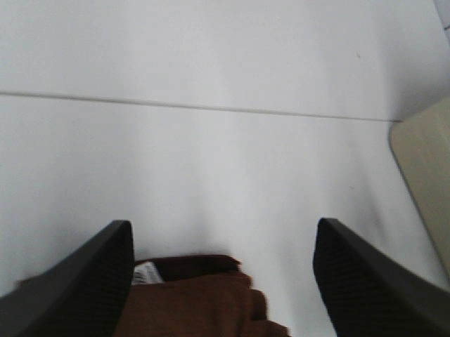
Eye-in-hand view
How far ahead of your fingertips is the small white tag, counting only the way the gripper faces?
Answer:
Depth-wise, along the approach, the small white tag lies in front of the fingers by 10.7 centimeters.
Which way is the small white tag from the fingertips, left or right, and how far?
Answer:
Centering the tool tip on the small white tag calls for a sideways translation of 5.6 centimeters left.
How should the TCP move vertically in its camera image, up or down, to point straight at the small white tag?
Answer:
In the camera picture, the jaws need to travel toward the small white tag by going down.
